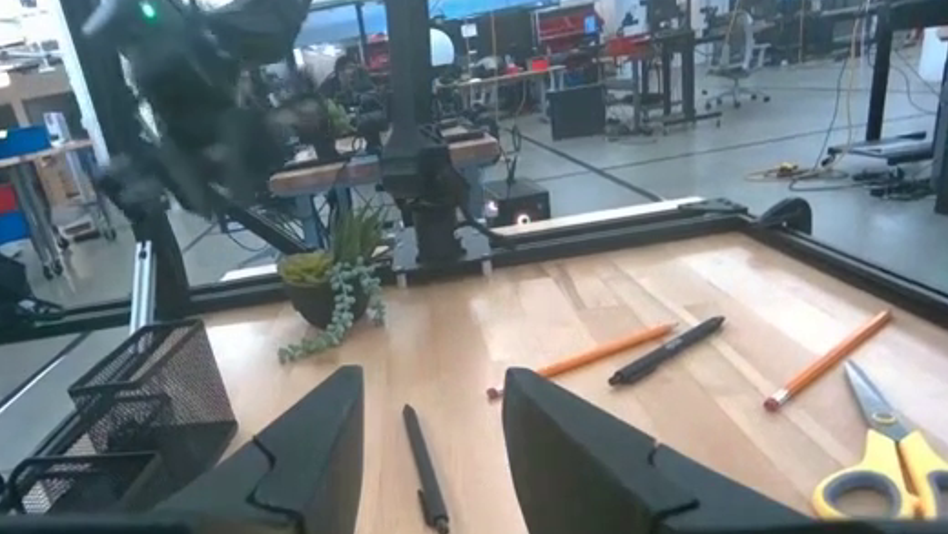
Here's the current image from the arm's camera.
Seen from the wrist camera, if the gripper carried a box over to the yellow-handled scissors, which way would the gripper move, right or left?
Answer: Right
Nudging the yellow-handled scissors so it sits nearer the image's vertical centre line means moving it which way, right or left?
Answer: Left
